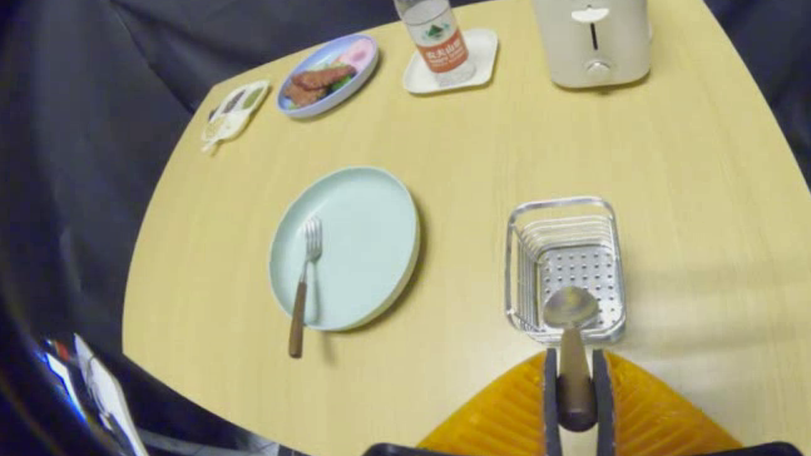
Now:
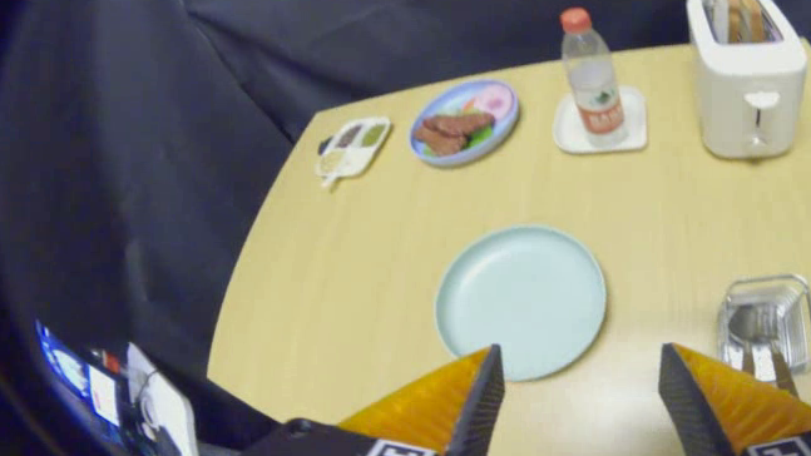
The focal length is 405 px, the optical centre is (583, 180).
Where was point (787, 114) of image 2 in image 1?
[629, 35]
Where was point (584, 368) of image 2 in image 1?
[400, 318]
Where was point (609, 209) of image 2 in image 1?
[441, 148]
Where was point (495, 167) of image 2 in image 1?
[347, 115]
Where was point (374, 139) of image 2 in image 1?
[252, 102]
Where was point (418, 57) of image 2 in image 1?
[303, 22]
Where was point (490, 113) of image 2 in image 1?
[352, 65]
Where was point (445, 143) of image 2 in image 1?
[305, 96]
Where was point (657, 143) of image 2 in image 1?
[503, 79]
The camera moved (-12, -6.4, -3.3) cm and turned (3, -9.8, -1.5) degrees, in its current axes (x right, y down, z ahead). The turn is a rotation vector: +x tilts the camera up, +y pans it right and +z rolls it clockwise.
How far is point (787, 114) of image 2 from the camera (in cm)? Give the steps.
Match in image 1: (629, 35)
Lens distortion: too large to triangulate
Depth by eye ≈ 42.2 cm
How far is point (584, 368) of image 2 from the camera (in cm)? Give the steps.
Match in image 1: (400, 318)
Lens distortion: too large to triangulate
Depth by eye ≈ 38.0 cm
